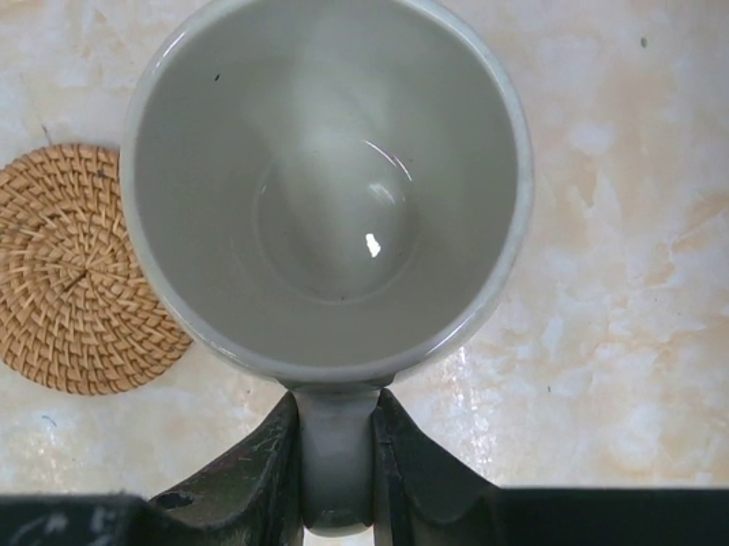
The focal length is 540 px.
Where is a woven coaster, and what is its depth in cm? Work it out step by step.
Position in the image: (60, 300)
Endpoints: (14, 161), (104, 392)
Size in pixels = sqrt((104 - 14)^2 + (392 - 161)^2) = 248 px
Real size: about 9.6 cm
Distance = focal length * real size / size in pixels = 540 * 9.6 / 248 = 20.9 cm
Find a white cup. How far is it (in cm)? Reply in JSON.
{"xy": [330, 184], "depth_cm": 15.2}
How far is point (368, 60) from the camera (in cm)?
12.8
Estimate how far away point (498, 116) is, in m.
0.116
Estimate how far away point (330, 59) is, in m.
0.128
